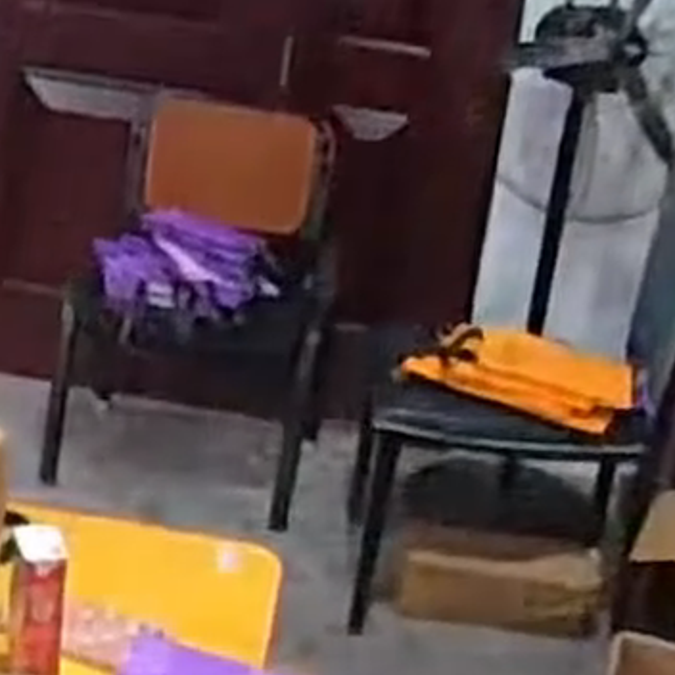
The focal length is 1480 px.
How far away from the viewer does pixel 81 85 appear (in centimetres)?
258.8

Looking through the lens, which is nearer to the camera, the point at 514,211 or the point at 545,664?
the point at 545,664

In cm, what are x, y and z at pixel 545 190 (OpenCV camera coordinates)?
(34.3, -24.4, 247.9)

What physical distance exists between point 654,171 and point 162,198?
82.7 centimetres

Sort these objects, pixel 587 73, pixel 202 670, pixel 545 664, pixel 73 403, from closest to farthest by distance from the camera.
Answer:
pixel 202 670, pixel 545 664, pixel 587 73, pixel 73 403

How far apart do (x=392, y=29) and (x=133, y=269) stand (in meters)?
0.631

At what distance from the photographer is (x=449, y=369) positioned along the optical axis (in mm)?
2241

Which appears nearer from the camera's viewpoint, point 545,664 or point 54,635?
point 54,635

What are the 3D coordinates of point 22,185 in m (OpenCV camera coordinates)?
(-0.581, -0.281, 2.680)

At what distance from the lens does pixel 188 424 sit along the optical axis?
8.442ft

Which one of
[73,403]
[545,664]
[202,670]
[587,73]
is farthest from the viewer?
[73,403]

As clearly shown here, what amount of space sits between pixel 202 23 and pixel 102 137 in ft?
0.953

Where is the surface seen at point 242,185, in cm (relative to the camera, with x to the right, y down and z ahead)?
(-16.5, -26.5, 255.2)

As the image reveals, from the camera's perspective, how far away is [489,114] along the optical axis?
2.560m

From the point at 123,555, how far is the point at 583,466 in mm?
1141

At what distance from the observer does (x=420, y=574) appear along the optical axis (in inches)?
90.52

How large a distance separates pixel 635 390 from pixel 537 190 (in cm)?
38.5

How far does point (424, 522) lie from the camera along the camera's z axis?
2478 millimetres

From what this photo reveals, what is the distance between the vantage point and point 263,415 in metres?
2.522

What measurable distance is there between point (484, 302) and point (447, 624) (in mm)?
605

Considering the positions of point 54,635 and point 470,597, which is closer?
point 54,635

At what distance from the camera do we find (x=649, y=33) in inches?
95.45

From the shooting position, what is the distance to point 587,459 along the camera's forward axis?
92.25 inches
